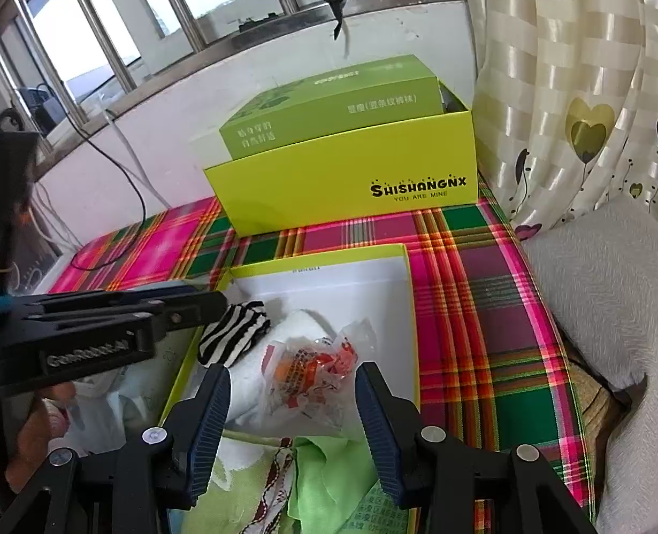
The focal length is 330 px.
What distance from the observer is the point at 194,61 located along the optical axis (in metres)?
0.367

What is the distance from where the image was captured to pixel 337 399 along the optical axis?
0.579 feet

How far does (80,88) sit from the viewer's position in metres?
0.411

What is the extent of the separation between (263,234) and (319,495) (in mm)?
289

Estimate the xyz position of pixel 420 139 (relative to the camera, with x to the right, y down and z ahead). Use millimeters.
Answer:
(83, -112, 268)

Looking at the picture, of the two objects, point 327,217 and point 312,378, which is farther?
point 327,217

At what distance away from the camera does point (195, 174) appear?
0.485 m

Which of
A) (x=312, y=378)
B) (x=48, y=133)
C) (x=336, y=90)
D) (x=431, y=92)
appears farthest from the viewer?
(x=48, y=133)

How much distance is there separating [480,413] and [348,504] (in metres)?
0.089

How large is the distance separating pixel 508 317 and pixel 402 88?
0.195 metres

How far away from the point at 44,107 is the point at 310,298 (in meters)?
0.675

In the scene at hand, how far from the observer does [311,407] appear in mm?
173

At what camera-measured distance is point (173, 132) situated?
0.437 meters

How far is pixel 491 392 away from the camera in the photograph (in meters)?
0.168

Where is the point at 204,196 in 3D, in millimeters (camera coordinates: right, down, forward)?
(-205, -119, 511)

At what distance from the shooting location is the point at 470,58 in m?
0.331

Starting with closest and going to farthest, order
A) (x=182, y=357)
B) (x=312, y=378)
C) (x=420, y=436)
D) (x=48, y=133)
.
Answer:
1. (x=420, y=436)
2. (x=312, y=378)
3. (x=182, y=357)
4. (x=48, y=133)

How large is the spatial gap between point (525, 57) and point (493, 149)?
113 mm

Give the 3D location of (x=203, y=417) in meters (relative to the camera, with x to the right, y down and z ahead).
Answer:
(-0.034, 0.042, 0.079)

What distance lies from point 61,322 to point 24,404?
0.056 metres

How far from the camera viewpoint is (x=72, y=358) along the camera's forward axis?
8.5cm

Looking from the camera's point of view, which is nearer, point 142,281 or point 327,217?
point 327,217

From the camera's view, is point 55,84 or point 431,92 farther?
point 55,84
